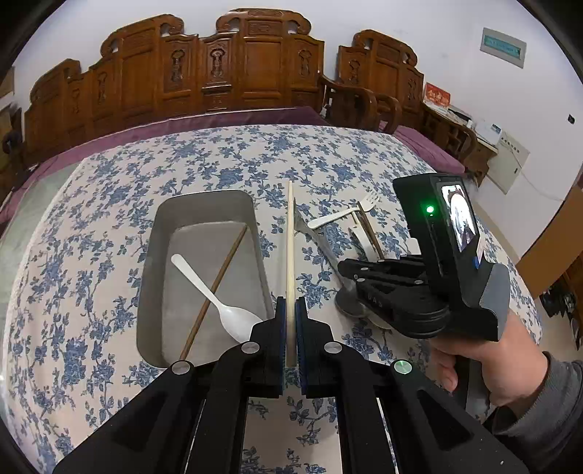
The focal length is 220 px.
| viewer distance to the spot at pixel (420, 142) (centimeters) | 100.9 |
| point-to-point distance the spot at pixel (131, 394)–the spot at pixel (280, 103) (centimeters) | 132.8 |
| dist the spot at pixel (420, 142) to the spot at pixel (378, 385) (centimeters) | 133.8 |
| further back: the spot at pixel (385, 355) or the spot at pixel (443, 278) | spot at pixel (385, 355) |
| the spot at pixel (378, 385) camera range (centimeters) | 6.3 |
| the spot at pixel (131, 394)/the spot at pixel (280, 103) closer to camera | spot at pixel (131, 394) |
| the spot at pixel (203, 149) z distance from camera (centimeters) | 45.5 |
